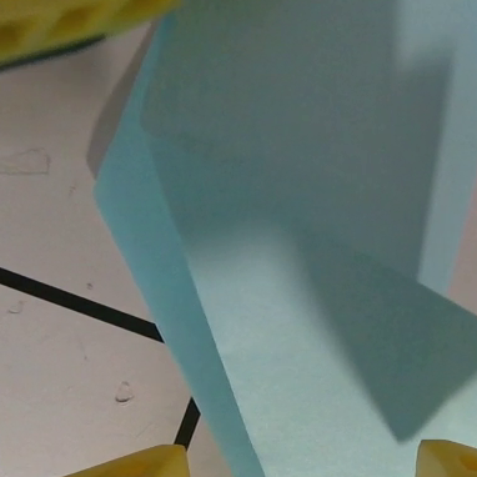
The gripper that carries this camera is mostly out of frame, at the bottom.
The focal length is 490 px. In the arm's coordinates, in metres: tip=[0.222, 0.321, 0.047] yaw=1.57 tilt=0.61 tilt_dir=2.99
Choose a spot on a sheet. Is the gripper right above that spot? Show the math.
Sheet: at (316, 309)
Going straight down, the gripper lands at: (286, 439)
Gap right in the image: about 0.009 m
Gap up in the image: about 0.034 m
Image right, in the arm's axes = (cos(yaw), sin(yaw)) = (cos(1.57), sin(1.57)) = (0.001, 1.000)
Image up, in the arm's axes = (-sin(yaw), cos(yaw)) = (-1.000, 0.001)
Move = gap right * image right + gap up * image up = 0.009 * (0.001, 1.000) + 0.034 * (-1.000, 0.001) = (-0.034, 0.009) m
Goal = tip + move = (0.222, 0.321) + (-0.034, 0.009) = (0.188, 0.330) m
Length of the move = sqrt((-0.034)^2 + 0.009^2) = 0.035 m
Lined up (within 0.02 m)? 0.035 >= 0.02, so no
